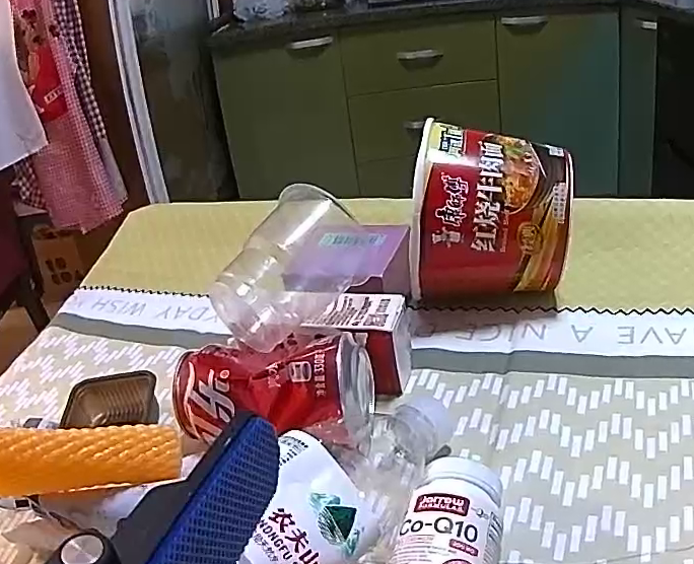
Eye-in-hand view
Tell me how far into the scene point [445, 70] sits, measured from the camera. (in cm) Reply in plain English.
Seen from the camera, point [445, 70] lies at a depth of 178.5 cm.

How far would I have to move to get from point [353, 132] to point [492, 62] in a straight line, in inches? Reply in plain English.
The actual distance between point [353, 132] and point [492, 62] is close to 18.7 in.

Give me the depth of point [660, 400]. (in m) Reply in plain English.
The camera is separated from point [660, 400] by 0.333 m.

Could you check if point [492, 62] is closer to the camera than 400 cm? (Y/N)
Y

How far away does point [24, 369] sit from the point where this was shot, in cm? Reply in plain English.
Seen from the camera, point [24, 369] lies at a depth of 49.8 cm.

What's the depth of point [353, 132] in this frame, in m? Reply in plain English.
Point [353, 132] sits 1.899 m from the camera.

